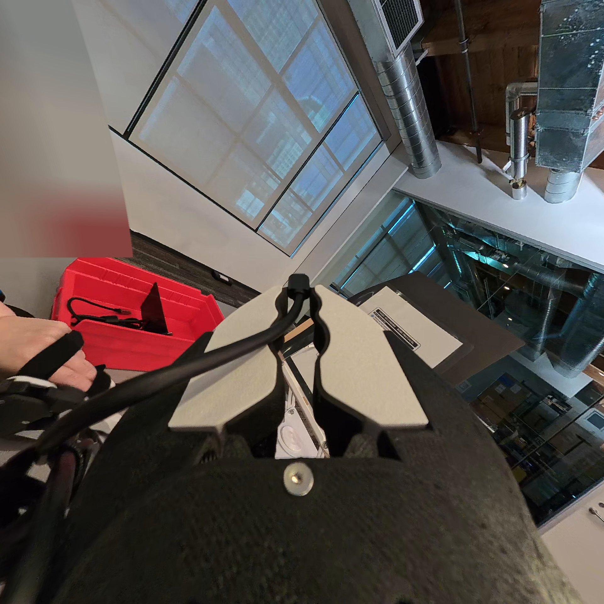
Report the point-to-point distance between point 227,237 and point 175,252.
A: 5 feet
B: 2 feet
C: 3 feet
B
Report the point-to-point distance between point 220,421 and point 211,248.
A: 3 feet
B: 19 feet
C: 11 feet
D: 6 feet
C
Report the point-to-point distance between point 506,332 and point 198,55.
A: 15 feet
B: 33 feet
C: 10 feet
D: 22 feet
C
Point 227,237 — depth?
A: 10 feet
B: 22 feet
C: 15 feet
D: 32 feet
A
